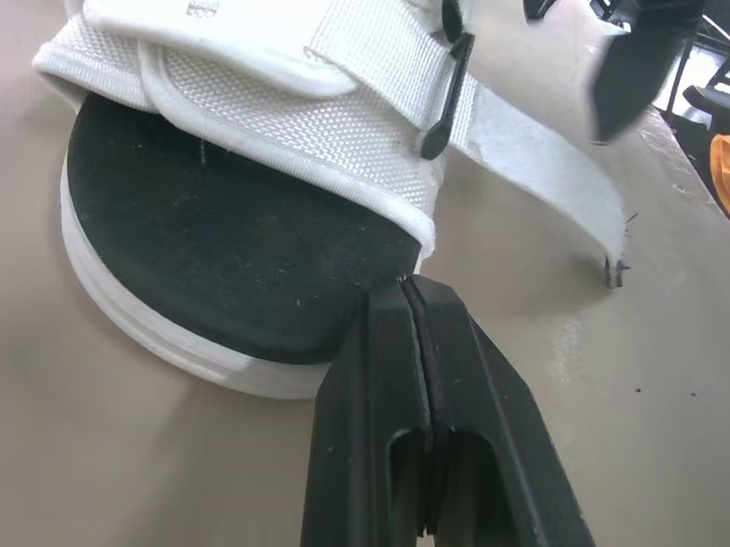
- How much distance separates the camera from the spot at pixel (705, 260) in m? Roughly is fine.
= 0.20
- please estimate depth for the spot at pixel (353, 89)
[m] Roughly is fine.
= 0.10
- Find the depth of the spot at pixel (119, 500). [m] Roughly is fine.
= 0.08
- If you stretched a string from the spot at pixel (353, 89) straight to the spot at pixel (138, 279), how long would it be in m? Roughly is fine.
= 0.06
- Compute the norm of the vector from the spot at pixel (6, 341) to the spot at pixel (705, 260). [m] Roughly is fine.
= 0.25
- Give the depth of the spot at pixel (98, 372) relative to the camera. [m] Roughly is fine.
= 0.09
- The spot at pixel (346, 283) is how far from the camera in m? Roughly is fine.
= 0.10
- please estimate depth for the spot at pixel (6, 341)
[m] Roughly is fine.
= 0.09
